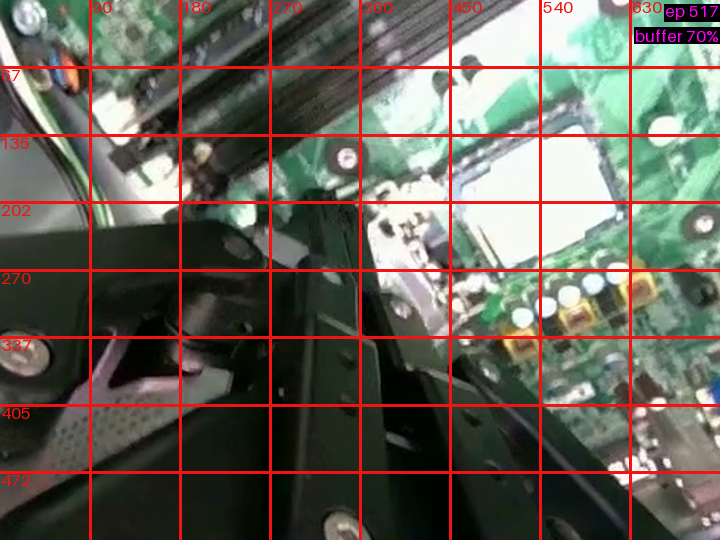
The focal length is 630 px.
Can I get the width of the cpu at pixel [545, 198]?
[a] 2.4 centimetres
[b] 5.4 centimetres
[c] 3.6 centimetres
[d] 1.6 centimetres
c
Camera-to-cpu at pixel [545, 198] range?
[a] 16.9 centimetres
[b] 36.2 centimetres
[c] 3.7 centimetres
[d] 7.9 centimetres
a
